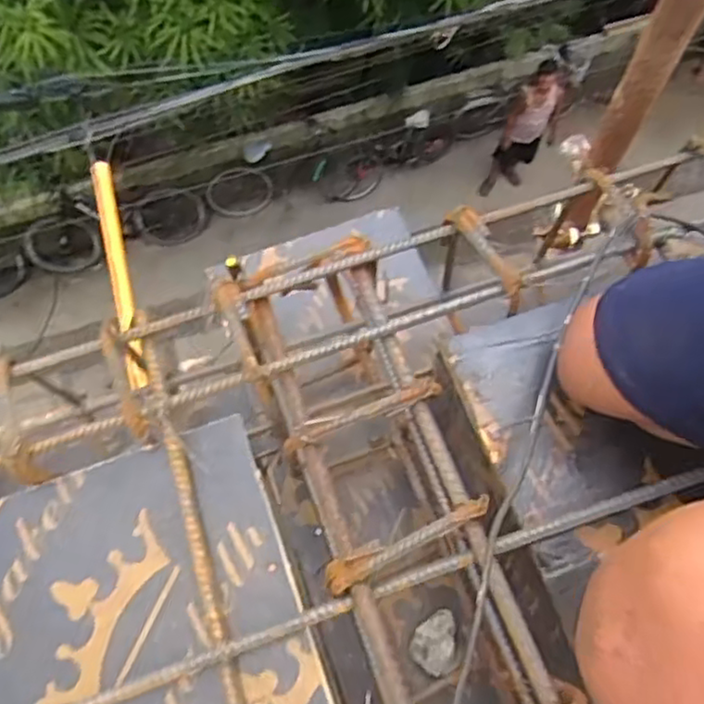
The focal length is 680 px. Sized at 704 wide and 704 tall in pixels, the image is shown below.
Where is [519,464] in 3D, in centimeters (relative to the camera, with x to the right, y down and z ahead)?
(15.5, 10.4, 63.6)

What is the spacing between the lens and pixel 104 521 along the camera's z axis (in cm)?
62.9

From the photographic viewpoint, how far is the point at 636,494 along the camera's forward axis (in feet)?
2.001

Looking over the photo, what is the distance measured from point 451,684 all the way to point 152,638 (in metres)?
0.358

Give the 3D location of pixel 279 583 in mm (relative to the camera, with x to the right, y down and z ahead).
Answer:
(-64, 203, 609)

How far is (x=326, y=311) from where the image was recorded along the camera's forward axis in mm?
996

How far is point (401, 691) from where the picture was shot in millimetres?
542

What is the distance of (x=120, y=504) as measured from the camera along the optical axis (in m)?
0.634

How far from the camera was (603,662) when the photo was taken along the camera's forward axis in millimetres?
261

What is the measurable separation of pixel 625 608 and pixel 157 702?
46.0cm

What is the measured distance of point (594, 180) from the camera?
71.7 centimetres

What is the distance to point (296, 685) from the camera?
0.581 meters

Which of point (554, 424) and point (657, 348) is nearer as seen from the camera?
point (657, 348)

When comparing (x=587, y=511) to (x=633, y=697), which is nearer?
(x=633, y=697)

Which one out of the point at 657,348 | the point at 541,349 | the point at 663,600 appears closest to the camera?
the point at 663,600

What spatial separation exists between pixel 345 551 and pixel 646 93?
64.7 cm

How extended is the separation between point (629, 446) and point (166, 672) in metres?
0.456

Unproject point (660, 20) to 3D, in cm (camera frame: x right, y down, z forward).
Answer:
(33.4, -35.9, 71.9)

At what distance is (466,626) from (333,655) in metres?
0.157

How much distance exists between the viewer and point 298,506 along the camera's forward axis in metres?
0.869

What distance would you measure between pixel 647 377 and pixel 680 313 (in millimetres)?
52

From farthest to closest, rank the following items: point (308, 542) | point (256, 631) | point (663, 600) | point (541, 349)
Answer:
point (308, 542) > point (541, 349) > point (256, 631) > point (663, 600)

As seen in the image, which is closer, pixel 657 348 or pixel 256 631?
pixel 657 348
